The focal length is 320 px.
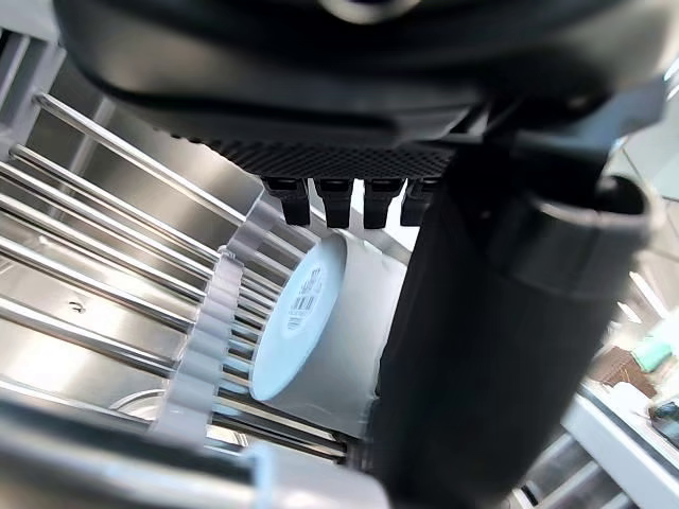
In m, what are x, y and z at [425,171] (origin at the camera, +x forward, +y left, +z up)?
(0.075, -0.017, 0.023)

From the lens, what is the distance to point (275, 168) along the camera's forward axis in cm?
8.0

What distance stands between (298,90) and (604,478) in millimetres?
237

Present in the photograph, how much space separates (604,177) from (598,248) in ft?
0.039

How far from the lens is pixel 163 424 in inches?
4.75

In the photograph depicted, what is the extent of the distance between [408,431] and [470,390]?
0.060 ft

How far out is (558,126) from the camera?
0.045 m

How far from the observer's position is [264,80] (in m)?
0.043

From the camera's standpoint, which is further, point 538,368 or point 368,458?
point 368,458

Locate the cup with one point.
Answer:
[331,332]

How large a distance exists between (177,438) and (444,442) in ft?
0.350

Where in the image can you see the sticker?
[305, 300]

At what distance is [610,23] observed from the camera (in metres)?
0.036

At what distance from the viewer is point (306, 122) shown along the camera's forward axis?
4.9cm

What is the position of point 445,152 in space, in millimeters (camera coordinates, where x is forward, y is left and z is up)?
(63, -18, 23)

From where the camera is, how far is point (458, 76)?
4.1cm

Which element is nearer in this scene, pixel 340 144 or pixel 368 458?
pixel 340 144

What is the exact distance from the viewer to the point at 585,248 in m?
0.043
